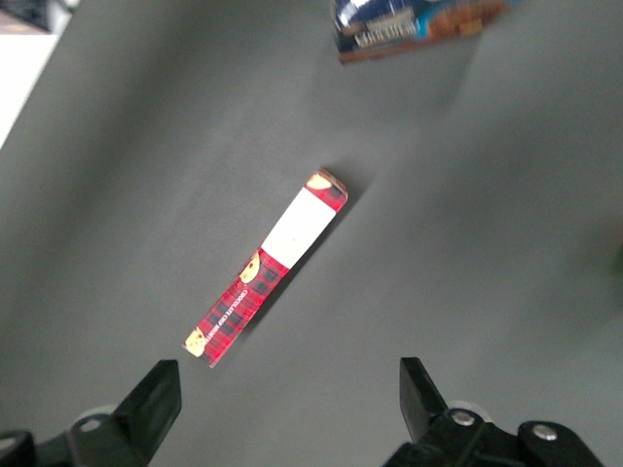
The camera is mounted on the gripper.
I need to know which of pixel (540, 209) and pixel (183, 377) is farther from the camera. Pixel (183, 377).
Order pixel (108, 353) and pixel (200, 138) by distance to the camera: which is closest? Pixel (200, 138).
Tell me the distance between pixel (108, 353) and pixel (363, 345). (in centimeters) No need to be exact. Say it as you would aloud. Thirty-four centimetres.
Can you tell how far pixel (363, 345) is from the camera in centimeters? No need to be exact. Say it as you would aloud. Forty-seven centimetres.
